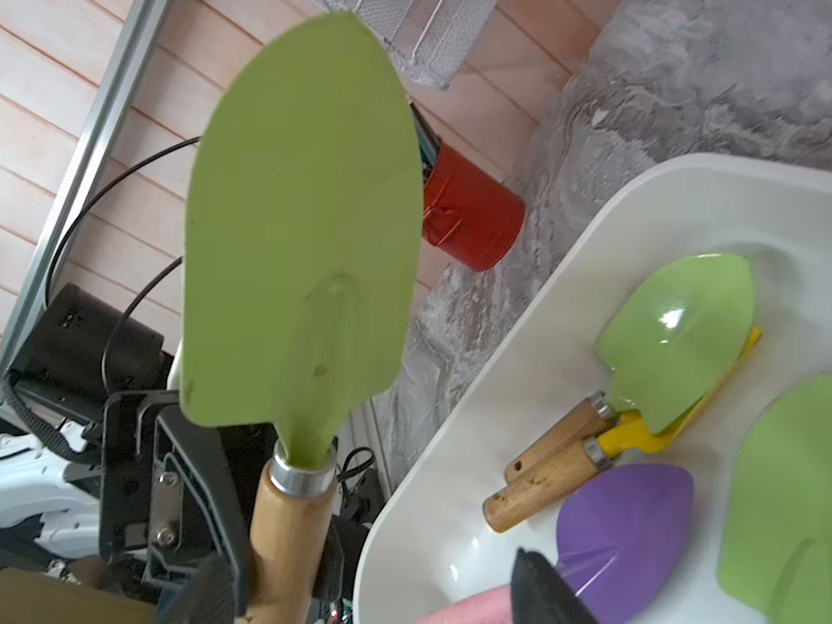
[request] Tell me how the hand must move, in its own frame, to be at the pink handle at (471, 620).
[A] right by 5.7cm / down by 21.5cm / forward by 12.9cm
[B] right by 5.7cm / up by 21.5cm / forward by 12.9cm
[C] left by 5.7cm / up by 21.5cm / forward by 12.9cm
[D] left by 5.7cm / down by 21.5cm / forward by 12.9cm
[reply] [A]
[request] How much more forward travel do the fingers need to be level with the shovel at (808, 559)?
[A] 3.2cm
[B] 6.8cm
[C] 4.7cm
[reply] [B]
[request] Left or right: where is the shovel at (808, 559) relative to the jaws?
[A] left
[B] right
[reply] [B]
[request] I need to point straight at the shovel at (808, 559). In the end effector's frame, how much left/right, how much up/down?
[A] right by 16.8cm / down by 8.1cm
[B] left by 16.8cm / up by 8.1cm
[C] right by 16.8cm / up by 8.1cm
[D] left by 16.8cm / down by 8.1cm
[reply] [A]
